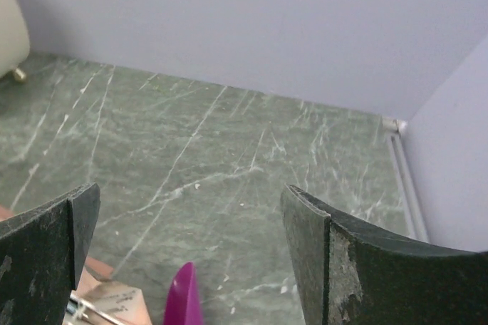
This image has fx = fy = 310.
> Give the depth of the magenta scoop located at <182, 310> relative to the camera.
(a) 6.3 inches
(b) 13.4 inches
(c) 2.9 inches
b
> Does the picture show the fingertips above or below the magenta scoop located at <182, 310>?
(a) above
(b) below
a
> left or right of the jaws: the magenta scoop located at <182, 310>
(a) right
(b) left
b
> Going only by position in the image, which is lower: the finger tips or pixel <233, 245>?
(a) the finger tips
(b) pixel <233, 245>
b
